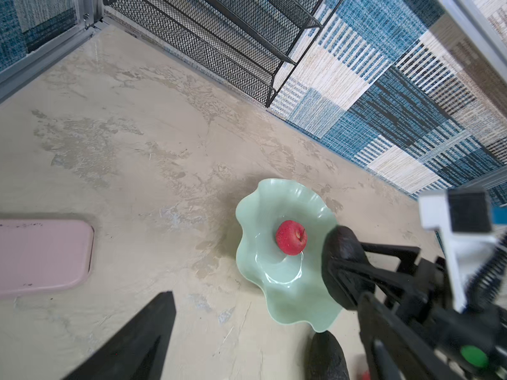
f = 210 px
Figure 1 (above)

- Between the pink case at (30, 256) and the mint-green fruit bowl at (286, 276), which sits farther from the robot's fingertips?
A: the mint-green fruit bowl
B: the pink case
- A
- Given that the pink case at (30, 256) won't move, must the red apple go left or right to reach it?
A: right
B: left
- B
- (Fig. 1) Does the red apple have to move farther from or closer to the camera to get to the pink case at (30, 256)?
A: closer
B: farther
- A
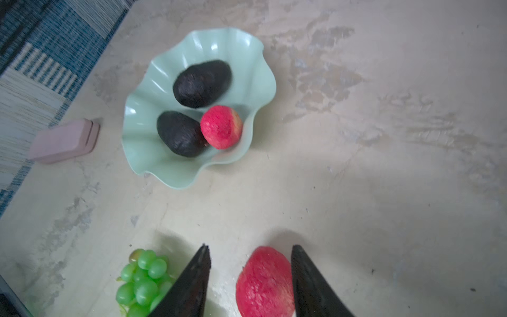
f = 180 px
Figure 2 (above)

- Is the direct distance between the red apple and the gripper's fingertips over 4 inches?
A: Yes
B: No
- A
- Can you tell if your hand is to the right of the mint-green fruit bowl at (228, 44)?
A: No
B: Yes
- B
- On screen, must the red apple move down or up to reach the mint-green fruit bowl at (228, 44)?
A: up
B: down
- A
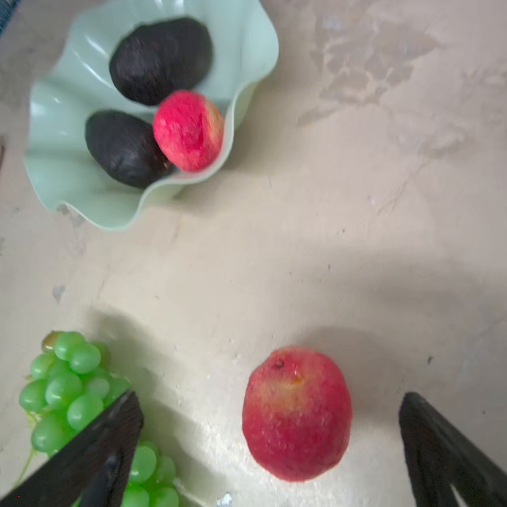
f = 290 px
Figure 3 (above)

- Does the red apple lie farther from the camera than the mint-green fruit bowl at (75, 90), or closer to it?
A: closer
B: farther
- A
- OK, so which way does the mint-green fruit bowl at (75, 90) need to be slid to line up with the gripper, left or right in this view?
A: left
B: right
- B
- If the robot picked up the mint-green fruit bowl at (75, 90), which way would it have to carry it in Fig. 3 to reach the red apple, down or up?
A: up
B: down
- B
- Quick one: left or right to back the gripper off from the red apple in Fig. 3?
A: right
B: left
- B
